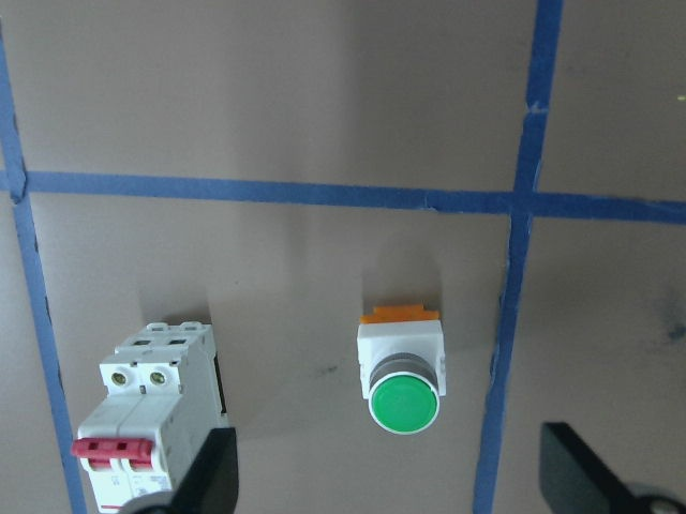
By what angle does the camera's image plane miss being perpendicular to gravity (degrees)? 19
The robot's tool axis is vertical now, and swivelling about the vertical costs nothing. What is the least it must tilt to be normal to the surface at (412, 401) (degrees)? 4
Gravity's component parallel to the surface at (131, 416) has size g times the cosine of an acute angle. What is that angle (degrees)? 2
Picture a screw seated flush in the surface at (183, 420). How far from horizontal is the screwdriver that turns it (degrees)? 1
